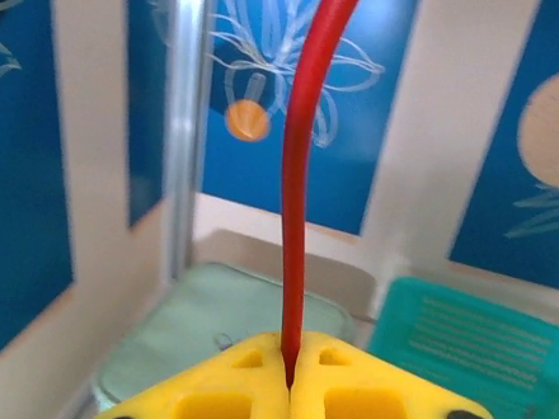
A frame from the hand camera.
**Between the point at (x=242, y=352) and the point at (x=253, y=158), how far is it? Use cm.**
63.7 centimetres

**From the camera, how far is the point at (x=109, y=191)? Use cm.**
58.1 centimetres

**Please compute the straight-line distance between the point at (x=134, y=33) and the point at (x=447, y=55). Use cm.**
35.9 centimetres

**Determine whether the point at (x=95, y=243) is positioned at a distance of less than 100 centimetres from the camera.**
Yep

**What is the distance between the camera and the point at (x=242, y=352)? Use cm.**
8.5 centimetres

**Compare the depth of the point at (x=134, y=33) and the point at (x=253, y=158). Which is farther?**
The point at (x=253, y=158)

